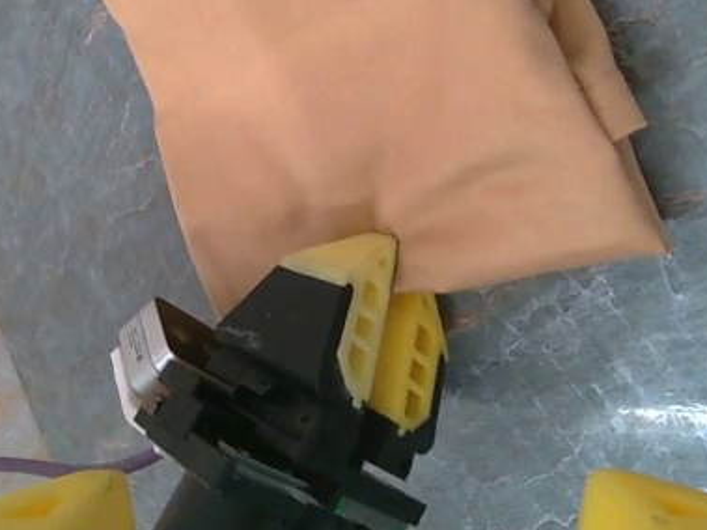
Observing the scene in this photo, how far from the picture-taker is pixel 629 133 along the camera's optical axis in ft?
0.655

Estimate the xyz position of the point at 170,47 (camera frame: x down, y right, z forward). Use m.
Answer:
(-0.096, -0.080, 0.316)

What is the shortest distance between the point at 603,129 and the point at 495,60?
37mm

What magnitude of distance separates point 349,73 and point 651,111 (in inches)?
3.94

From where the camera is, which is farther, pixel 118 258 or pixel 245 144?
pixel 118 258

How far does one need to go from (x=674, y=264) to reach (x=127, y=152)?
0.316 metres

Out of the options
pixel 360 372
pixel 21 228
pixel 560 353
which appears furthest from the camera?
pixel 21 228

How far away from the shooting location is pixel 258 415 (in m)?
0.236

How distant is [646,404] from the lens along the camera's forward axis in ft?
0.801

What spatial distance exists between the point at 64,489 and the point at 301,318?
0.513ft

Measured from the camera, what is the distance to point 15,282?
2.077ft

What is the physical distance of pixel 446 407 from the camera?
0.310 m

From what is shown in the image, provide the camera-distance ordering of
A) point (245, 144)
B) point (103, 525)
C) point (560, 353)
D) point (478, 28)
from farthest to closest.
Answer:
point (245, 144) > point (560, 353) > point (478, 28) > point (103, 525)

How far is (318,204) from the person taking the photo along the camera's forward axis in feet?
0.932

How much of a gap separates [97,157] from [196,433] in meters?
0.287

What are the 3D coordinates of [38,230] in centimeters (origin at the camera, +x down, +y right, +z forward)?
(-2.7, -24.3, 55.9)

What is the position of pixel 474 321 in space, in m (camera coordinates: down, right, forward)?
(0.022, 0.047, 0.284)

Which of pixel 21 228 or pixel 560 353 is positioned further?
pixel 21 228

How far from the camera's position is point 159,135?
0.339 metres

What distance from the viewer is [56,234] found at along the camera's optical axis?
0.538 meters

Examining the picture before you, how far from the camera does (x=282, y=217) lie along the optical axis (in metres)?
0.300

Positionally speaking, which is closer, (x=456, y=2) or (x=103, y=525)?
(x=103, y=525)

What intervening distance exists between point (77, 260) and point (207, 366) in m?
0.308
